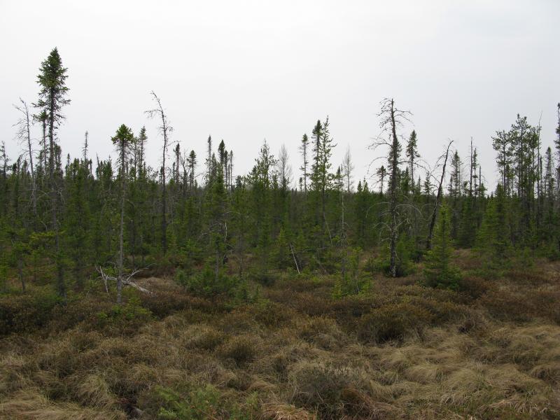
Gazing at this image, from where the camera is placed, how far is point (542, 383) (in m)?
5.84

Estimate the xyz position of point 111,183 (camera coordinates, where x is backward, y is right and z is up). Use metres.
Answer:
(-22.02, -11.79, 1.89)

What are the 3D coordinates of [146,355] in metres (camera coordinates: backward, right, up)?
(-7.20, -3.05, -3.34)

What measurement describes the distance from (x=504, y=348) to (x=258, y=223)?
75.8 ft

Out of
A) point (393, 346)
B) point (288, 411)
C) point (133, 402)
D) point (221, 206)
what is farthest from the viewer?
point (221, 206)

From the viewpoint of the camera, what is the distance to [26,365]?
6625 mm

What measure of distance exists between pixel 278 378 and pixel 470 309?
272 inches

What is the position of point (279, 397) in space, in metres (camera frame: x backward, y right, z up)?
(-5.67, -0.01, -3.38)

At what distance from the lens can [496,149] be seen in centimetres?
3259

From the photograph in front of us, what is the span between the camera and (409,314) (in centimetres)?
939

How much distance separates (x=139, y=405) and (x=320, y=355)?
3902 millimetres

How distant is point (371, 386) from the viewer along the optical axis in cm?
593

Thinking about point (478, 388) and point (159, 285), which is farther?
point (159, 285)

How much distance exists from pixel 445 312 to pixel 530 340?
7.55 ft

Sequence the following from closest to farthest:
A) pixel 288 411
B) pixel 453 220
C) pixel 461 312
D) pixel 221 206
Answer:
pixel 288 411
pixel 461 312
pixel 221 206
pixel 453 220

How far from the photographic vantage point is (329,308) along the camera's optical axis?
10594 mm

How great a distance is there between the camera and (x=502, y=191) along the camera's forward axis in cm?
2402

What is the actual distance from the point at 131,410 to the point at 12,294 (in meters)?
11.5

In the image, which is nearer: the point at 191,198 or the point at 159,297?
the point at 159,297

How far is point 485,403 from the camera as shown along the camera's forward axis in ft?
17.2

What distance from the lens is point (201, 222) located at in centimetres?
2472

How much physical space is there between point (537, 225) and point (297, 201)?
26540 mm
